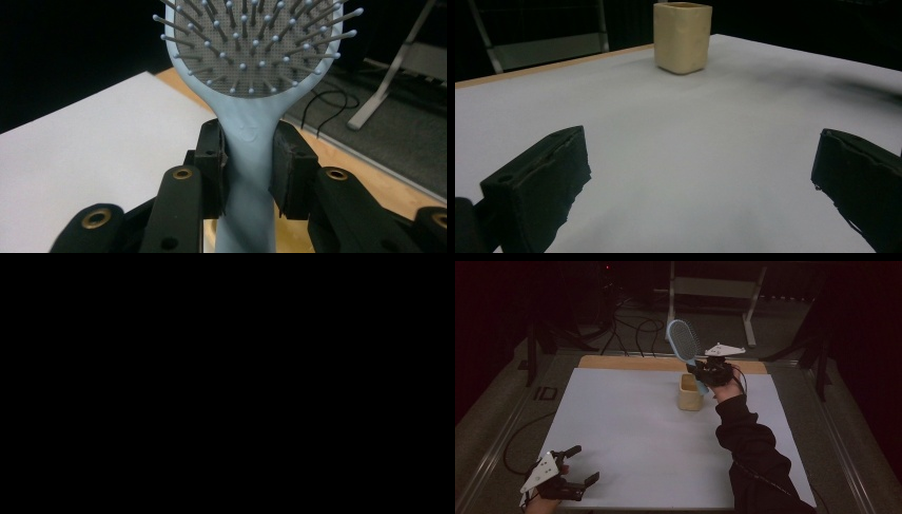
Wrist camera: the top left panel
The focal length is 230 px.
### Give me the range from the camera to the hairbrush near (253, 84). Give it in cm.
8.3

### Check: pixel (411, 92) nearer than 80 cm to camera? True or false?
false

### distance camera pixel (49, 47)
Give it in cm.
52.1

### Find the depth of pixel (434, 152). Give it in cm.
117.1

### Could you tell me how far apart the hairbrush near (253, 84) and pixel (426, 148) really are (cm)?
153.0

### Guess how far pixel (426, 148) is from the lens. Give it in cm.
118.7

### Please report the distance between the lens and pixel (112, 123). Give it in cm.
41.9

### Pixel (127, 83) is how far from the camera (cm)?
51.6

